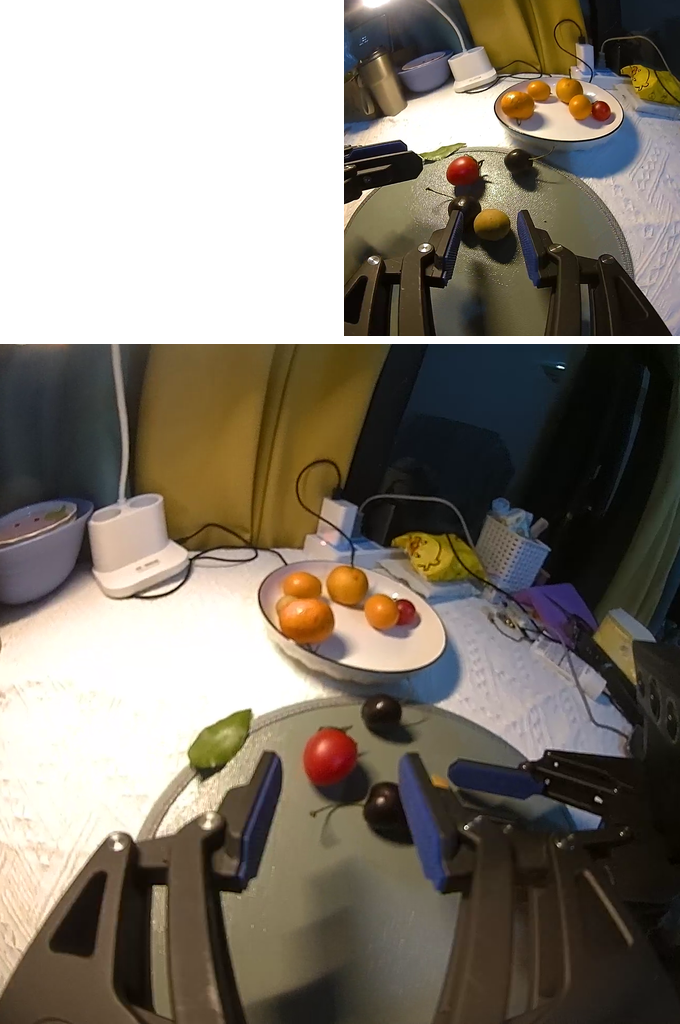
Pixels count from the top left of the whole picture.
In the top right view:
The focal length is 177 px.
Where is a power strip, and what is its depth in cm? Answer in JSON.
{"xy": [605, 79], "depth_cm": 25.7}
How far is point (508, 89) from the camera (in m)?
0.261
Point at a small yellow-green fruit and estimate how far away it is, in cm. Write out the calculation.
Location: (491, 225)
Edge pixels: (473, 224), (510, 224)
Size in pixels = 510 − 473 = 37 px
True size ≈ 2.8 cm
Depth = focal length × true size ÷ size in pixels = 177 × 2.8 ÷ 37 = 13.4 cm
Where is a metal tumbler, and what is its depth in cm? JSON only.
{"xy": [383, 87], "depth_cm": 30.6}
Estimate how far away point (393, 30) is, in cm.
35.7
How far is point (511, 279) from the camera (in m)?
0.112
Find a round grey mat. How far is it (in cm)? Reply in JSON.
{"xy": [564, 210], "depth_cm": 14.0}
